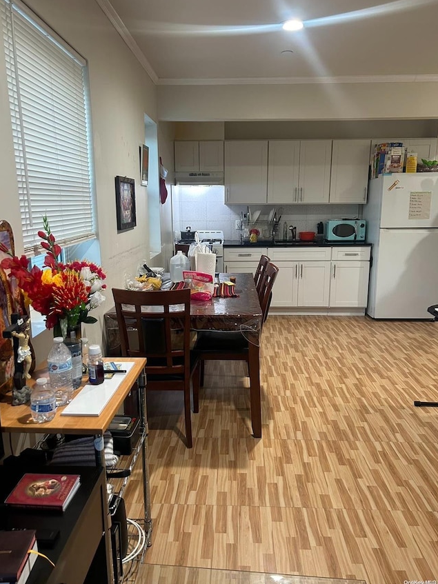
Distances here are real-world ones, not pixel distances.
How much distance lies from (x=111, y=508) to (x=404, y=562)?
1.19 meters

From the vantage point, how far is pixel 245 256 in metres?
5.08

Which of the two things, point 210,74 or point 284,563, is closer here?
point 284,563

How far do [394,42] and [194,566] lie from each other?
12.5ft

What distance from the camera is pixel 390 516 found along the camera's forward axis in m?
1.85

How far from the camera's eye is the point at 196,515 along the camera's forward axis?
6.10 ft

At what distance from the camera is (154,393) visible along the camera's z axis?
3091 millimetres

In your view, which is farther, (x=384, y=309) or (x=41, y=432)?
(x=384, y=309)

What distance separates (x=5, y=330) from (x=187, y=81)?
12.3 feet

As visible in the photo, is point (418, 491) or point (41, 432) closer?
point (41, 432)

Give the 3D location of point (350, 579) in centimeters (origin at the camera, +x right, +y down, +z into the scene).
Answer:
(50, 110, 154)

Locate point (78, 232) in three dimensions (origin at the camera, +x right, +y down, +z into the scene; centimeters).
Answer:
(-78, -33, 223)

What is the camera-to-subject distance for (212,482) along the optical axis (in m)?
2.08

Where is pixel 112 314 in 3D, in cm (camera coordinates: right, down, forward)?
(-69, 14, 259)

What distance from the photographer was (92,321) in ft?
4.82

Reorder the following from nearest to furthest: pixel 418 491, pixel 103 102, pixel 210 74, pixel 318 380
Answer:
pixel 418 491 < pixel 103 102 < pixel 318 380 < pixel 210 74

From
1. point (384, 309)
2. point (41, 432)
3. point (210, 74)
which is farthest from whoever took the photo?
point (384, 309)

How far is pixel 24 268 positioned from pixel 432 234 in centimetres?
450

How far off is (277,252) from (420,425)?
281 cm

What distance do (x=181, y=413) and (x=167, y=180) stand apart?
2.94m

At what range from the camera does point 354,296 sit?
505 centimetres

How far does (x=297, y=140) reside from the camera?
499 cm

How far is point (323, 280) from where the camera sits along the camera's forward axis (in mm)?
5046
